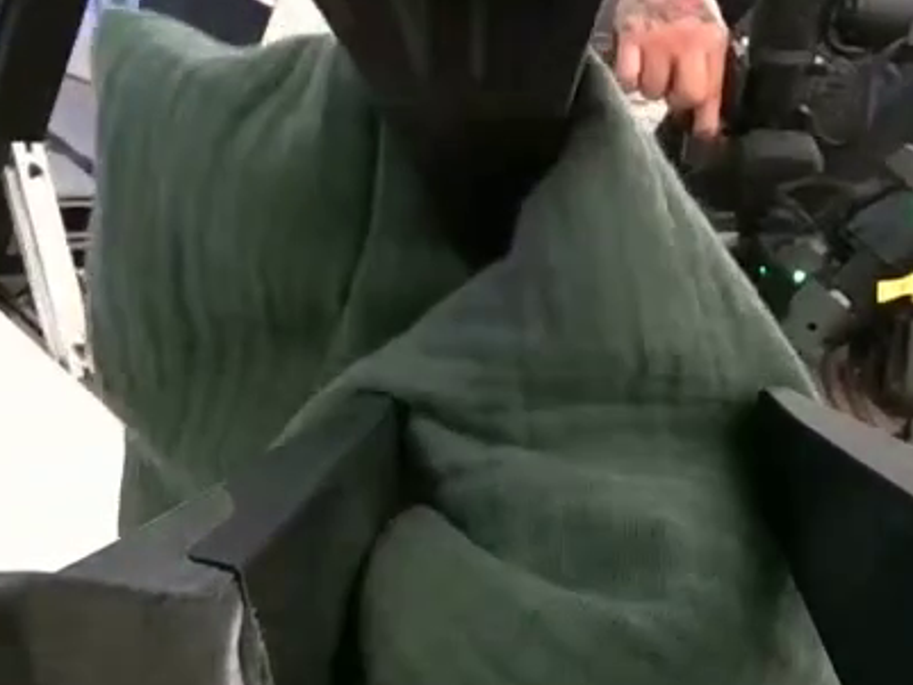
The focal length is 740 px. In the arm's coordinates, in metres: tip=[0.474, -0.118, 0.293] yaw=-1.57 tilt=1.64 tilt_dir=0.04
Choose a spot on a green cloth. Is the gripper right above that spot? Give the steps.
Green cloth: at (527, 454)
Going straight down, the gripper lands at: (577, 427)
Offset right in the image ≈ -0.009 m
Offset up in the image ≈ -0.018 m
Image right, in the arm's axes = (cos(yaw), sin(yaw)) = (cos(-1.57), sin(-1.57)) = (0.001, -1.000)
Image up, in the arm's axes = (-sin(yaw), cos(yaw)) = (1.000, 0.001)
Move = offset right × image right + offset up × image up = -0.009 × (0.001, -1.000) + (-0.018) × (1.000, 0.001) = (-0.018, 0.009) m
Goal = tip + move = (0.474, -0.118) + (-0.018, 0.009) = (0.456, -0.109) m
Length of the move = √((-0.018)² + 0.009²) = 0.02012 m
Lined up (within 0.02 m)? 0.02012 ≥ 0.02, so no
